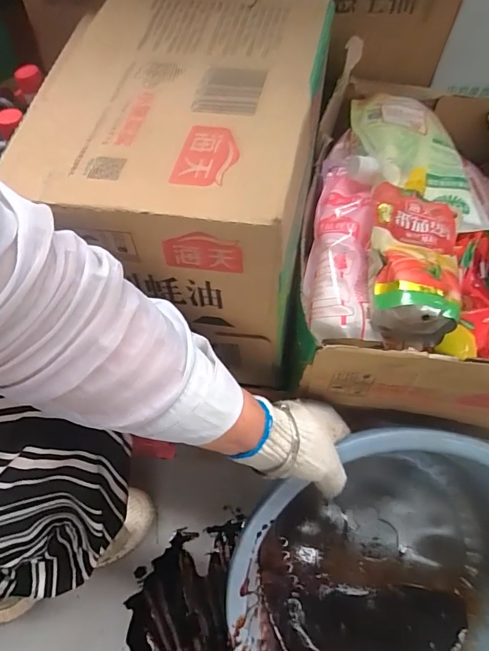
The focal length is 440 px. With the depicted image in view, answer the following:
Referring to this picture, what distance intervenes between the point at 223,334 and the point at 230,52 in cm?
24.6

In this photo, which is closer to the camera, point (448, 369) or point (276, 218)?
point (276, 218)

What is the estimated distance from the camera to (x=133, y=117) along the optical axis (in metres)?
0.35

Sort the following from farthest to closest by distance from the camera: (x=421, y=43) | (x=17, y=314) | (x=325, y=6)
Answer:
(x=421, y=43)
(x=325, y=6)
(x=17, y=314)

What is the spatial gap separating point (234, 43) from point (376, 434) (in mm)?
375

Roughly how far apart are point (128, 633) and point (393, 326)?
507 millimetres

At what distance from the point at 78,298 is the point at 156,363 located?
0.212 feet

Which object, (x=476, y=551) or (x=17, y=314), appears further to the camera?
(x=476, y=551)

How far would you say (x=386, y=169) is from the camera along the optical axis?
443 mm

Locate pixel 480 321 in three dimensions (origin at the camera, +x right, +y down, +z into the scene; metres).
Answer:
(0.229, -0.003, 0.439)

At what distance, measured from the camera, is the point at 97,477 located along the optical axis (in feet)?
1.23

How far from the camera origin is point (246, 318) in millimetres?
368

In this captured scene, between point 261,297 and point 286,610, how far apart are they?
42.7 centimetres

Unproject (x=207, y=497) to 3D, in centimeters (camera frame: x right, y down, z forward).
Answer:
(-5.7, 25.9, 65.0)

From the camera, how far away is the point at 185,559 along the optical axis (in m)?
0.60

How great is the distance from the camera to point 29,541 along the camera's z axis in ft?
1.26

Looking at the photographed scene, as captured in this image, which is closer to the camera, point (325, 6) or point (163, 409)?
point (163, 409)

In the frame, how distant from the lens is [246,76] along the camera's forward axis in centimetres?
36.4

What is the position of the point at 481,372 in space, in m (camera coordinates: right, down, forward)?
(0.190, 0.038, 0.362)

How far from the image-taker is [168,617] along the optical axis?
0.56 m

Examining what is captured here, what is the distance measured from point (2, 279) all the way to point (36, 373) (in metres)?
0.06

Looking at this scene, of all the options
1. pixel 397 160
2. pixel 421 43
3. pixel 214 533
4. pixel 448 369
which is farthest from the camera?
pixel 214 533

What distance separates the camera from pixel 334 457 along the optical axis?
382 mm
